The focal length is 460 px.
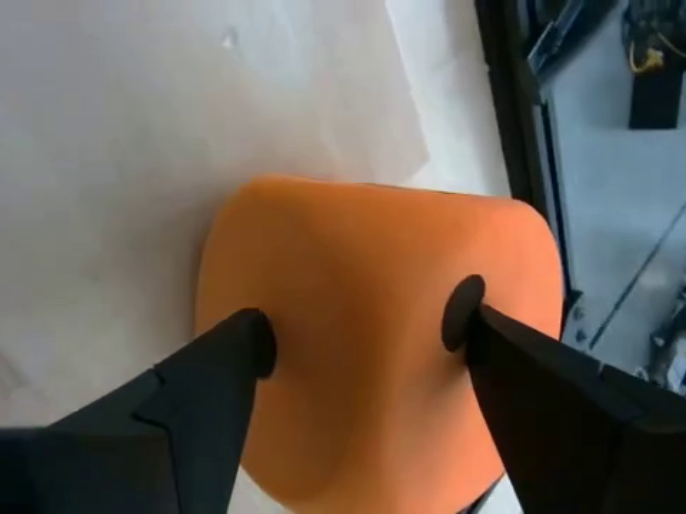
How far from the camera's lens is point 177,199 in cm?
13.0

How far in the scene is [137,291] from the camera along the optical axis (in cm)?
12.8

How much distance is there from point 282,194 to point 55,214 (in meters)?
0.056

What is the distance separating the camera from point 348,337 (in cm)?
9.1

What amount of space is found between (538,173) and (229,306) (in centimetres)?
18.1

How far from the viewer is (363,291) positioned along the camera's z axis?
90 millimetres

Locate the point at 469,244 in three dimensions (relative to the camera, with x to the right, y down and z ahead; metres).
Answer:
(0.026, -0.003, 0.097)

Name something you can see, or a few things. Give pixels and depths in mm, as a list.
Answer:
- orange die [359,257]: 92 mm

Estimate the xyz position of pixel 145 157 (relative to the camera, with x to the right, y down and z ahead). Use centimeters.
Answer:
(-5.2, -2.6, 12.1)

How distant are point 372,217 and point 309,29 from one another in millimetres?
80

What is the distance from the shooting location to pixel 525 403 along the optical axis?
82 mm

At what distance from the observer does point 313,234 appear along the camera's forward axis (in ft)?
0.326

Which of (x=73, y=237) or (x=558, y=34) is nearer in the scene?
(x=73, y=237)

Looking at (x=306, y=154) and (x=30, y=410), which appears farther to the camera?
(x=306, y=154)

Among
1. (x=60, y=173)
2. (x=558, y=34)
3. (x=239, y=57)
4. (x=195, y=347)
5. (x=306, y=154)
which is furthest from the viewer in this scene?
(x=558, y=34)

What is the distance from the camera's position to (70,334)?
0.119 meters

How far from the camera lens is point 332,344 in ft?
0.309

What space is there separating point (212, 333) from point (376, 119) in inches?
4.35
